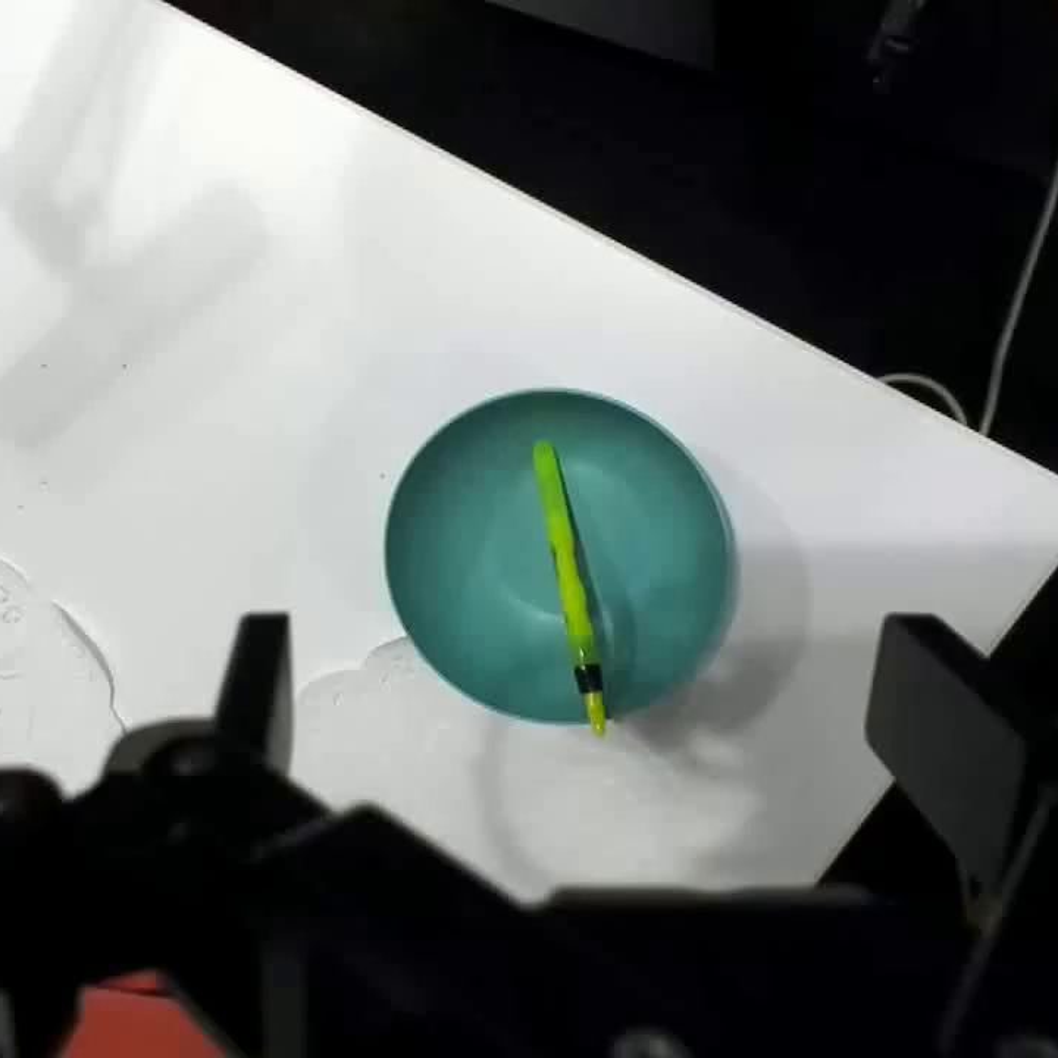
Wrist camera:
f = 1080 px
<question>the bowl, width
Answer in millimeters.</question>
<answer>Something like 173 mm.</answer>
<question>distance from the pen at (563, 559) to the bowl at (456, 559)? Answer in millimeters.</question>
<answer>Roughly 65 mm in a straight line.</answer>
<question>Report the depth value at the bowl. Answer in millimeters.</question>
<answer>606 mm from the camera.</answer>
